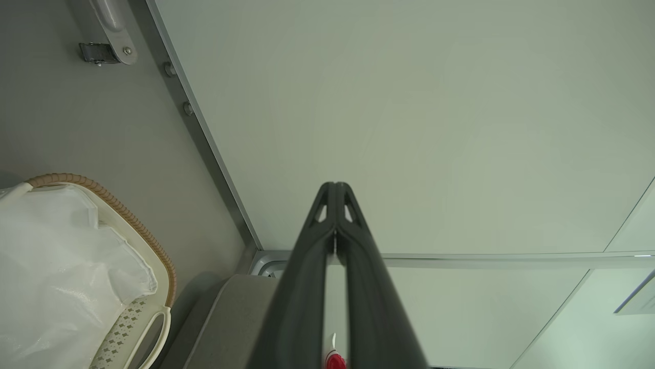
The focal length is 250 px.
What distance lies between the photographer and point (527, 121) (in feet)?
1.70

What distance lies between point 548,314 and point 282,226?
3.387 ft

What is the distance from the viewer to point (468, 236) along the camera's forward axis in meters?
0.73

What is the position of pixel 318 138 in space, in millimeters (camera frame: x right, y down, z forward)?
(-25, -92, 623)

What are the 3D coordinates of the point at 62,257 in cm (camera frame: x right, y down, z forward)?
(-38.0, 11.8, 33.3)

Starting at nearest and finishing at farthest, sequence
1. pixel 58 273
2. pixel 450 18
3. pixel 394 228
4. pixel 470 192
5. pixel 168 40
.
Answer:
pixel 58 273
pixel 450 18
pixel 168 40
pixel 470 192
pixel 394 228

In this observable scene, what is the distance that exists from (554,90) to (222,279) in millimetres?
982

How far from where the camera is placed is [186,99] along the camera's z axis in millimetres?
675

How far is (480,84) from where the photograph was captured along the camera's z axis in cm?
49.4

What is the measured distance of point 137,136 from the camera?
0.53 metres

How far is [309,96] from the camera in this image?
0.56 meters

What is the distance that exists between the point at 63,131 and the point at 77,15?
21.3 centimetres

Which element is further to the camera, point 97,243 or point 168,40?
point 168,40

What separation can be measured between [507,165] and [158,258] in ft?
2.44

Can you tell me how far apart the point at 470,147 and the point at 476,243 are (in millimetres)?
340

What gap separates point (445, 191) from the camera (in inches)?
25.79

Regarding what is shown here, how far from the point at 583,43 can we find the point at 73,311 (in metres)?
0.95

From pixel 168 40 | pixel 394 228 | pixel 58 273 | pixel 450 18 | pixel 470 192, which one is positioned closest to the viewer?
pixel 58 273

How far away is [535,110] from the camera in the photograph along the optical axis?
19.76 inches

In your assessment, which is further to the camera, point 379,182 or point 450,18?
point 379,182

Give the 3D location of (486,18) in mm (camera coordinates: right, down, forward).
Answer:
(282, -278, 431)

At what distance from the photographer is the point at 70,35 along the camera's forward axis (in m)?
0.40

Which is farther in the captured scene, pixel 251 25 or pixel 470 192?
pixel 470 192
